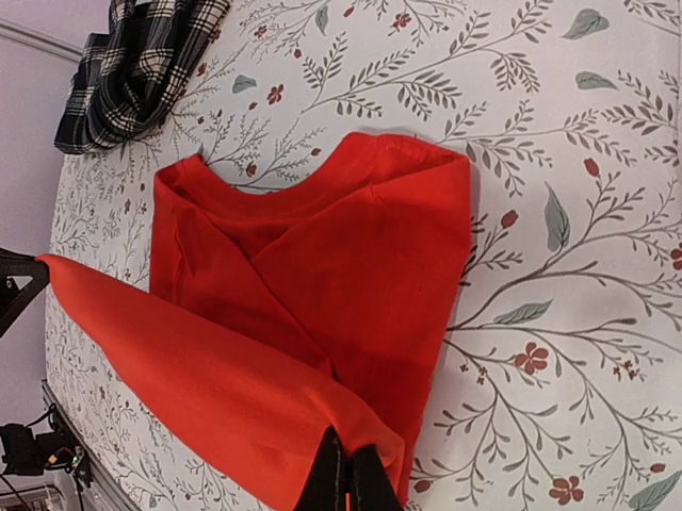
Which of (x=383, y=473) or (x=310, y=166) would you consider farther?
(x=310, y=166)

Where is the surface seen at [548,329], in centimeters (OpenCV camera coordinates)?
(9.6, 3.6, 15.0)

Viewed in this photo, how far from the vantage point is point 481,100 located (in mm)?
174

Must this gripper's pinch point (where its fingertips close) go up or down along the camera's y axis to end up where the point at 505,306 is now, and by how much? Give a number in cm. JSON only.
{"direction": "up", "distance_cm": 2.7}

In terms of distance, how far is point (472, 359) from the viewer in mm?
167

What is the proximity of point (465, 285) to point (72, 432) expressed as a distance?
67.8 cm

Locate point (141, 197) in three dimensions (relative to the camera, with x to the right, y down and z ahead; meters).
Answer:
(-0.217, -0.060, 0.348)

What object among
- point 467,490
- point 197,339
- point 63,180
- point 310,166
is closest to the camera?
point 197,339

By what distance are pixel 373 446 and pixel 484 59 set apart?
196 mm

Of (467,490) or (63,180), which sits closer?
(467,490)

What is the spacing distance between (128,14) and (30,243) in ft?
1.743

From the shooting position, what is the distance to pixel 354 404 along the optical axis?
9.5 cm

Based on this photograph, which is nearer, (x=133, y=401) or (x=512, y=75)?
(x=512, y=75)

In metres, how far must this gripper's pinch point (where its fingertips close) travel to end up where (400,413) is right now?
0.091

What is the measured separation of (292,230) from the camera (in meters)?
0.211

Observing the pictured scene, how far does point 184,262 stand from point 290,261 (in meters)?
0.107

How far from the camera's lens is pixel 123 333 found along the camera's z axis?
149 mm

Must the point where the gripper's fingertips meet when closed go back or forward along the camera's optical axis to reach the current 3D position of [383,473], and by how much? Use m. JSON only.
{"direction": "back", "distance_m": 0.025}

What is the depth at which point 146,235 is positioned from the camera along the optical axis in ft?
1.092

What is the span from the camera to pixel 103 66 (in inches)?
12.09

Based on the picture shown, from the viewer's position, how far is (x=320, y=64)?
0.769 feet

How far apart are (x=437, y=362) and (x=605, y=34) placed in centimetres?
20.3

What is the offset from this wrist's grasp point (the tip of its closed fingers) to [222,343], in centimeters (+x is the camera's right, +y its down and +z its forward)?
(-4.6, -1.9, 3.4)

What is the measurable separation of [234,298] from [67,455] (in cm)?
55.9

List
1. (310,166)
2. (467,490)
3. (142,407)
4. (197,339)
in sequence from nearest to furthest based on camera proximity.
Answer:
(197,339) → (467,490) → (310,166) → (142,407)

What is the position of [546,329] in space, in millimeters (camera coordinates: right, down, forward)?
(95, 36, 150)

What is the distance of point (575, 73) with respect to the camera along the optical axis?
5.79 inches
